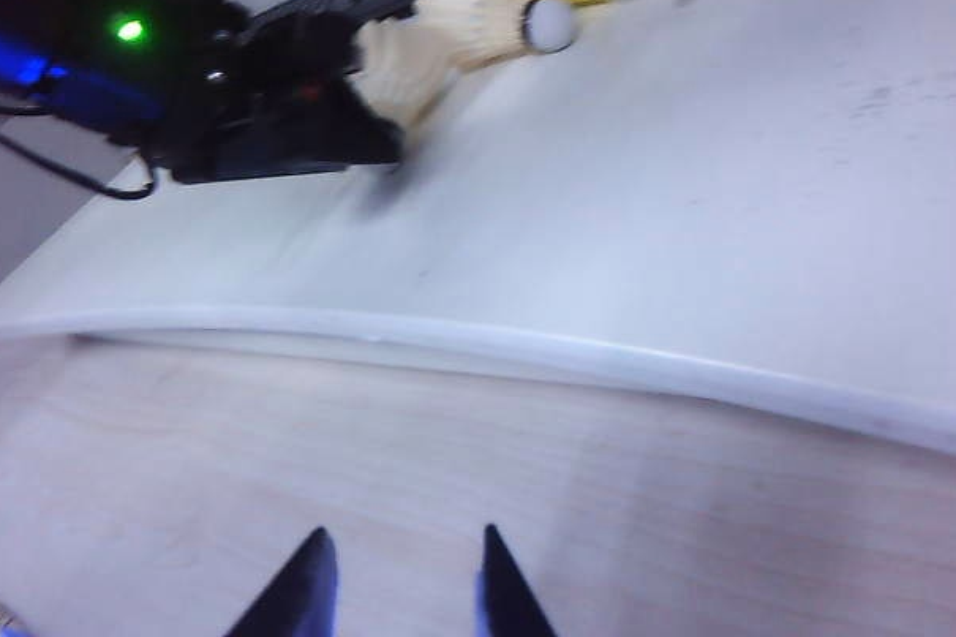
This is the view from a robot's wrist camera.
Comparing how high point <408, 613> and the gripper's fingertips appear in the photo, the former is lower.
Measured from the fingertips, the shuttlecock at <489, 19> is 341 mm away.
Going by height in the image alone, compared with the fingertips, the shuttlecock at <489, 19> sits higher.
